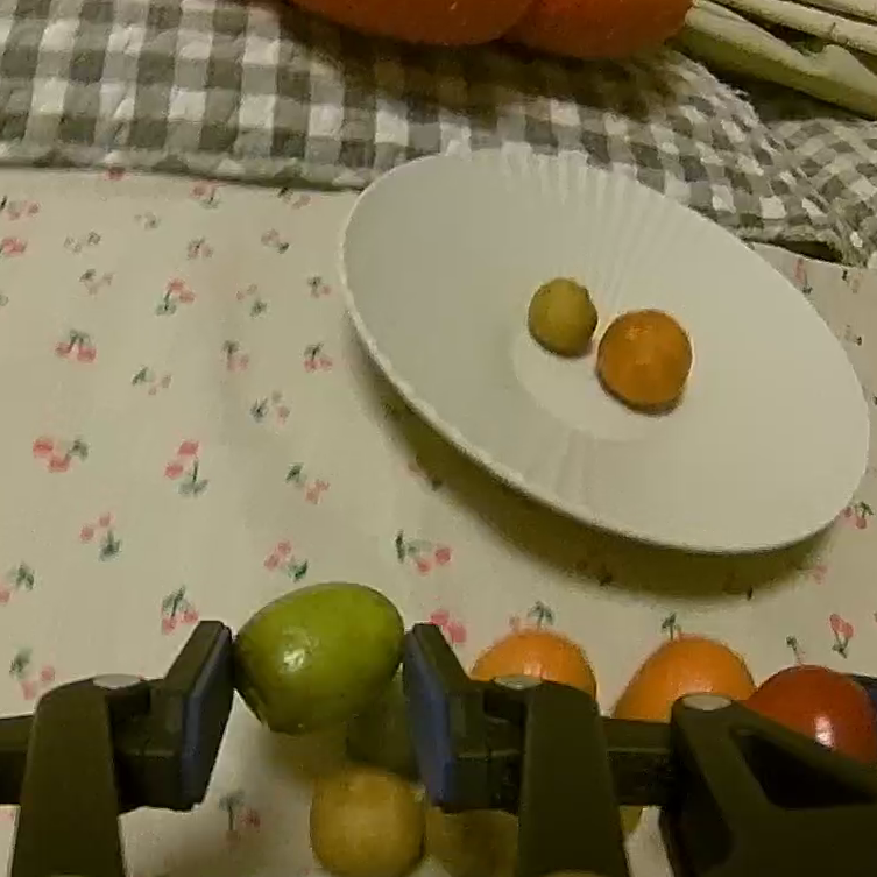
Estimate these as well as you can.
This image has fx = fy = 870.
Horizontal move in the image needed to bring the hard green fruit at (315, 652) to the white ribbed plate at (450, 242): right.
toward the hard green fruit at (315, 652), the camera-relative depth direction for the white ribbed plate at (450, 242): closer
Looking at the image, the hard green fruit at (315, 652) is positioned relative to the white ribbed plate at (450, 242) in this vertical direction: down.
